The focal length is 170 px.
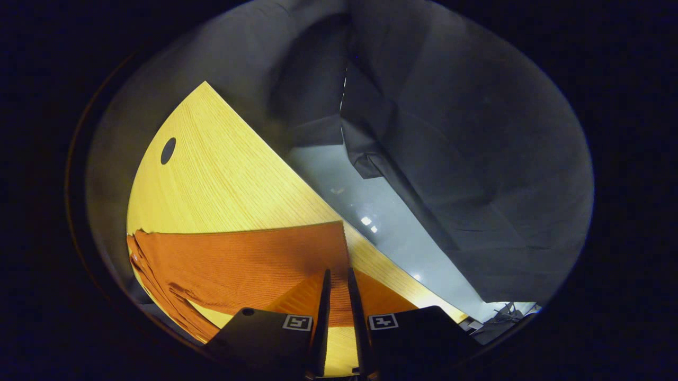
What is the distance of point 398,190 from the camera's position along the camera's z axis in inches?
31.11

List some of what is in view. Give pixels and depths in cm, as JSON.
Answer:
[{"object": "ribbed sleeve", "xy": [238, 259], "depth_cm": 13.1}, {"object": "table", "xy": [222, 180], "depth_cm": 14.4}]

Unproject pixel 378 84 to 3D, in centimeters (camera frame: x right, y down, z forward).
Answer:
(11.1, -35.3, 37.7)

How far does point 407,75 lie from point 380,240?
2.836ft

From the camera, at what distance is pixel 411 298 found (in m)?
0.110

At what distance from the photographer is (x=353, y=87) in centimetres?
48.5

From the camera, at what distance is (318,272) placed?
12.1cm

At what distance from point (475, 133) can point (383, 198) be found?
25.67 inches

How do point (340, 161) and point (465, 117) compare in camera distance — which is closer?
point (465, 117)

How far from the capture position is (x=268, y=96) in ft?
1.159

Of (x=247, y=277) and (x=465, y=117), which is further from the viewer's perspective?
(x=465, y=117)

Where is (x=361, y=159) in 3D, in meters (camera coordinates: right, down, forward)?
(0.108, -0.197, 0.819)

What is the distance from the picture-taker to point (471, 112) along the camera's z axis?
230 millimetres

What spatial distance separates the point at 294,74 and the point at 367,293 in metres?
0.521

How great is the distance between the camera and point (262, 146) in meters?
0.139

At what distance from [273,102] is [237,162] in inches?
14.73

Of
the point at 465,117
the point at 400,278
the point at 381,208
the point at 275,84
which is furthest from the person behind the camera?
the point at 381,208

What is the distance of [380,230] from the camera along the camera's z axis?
0.890 m
